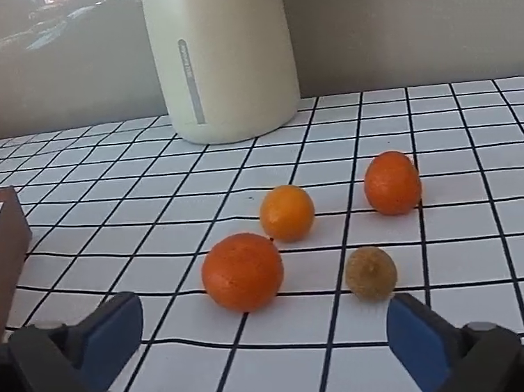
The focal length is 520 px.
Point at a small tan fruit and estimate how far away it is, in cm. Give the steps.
Position in the image: (370, 273)
Opposite edges: (370, 247), (370, 302)
Span in the image = 302 − 247 = 55 px
Real span ≈ 2.7 cm
Distance from the camera = focal length × real span / span in the image = 520 × 2.7 / 55 = 25.5 cm
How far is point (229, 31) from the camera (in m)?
0.430
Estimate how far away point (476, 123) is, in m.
0.411
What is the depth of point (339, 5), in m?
0.522
